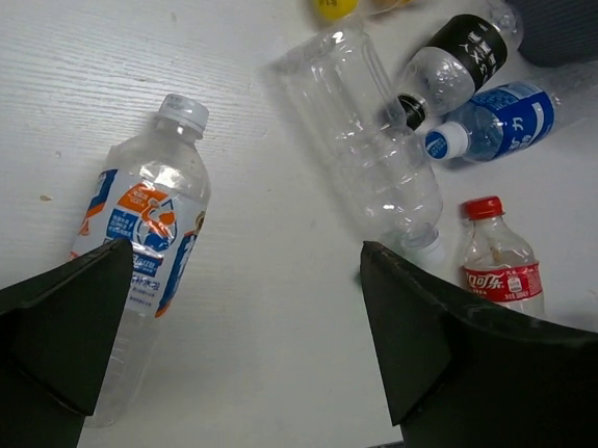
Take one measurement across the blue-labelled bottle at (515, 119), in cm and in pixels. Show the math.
True size ≈ 5.9 cm
Edges: (505, 86), (525, 148)
Size in the image = √((525 - 505)² + (148 - 86)²) = 65 px
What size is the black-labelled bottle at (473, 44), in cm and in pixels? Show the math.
True size ≈ 12.6 cm
Edges: (407, 112), (511, 7)
Size in the image = √((511 - 407)² + (112 - 7)²) = 148 px
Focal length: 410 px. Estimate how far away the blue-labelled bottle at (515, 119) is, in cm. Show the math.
Depth = focal length × true size / size in the image = 410 × 5.9 / 65 = 37.2 cm
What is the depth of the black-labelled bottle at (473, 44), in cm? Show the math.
Depth = focal length × true size / size in the image = 410 × 12.6 / 148 = 34.9 cm
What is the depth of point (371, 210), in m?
0.362
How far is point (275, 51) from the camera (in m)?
0.319
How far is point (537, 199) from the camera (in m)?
0.455
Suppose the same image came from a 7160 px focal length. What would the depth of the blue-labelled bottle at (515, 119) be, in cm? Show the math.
Depth = focal length × true size / size in the image = 7160 × 5.9 / 65 = 649.9 cm
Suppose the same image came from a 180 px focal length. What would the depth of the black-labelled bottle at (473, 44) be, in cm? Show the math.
Depth = focal length × true size / size in the image = 180 × 12.6 / 148 = 15.3 cm
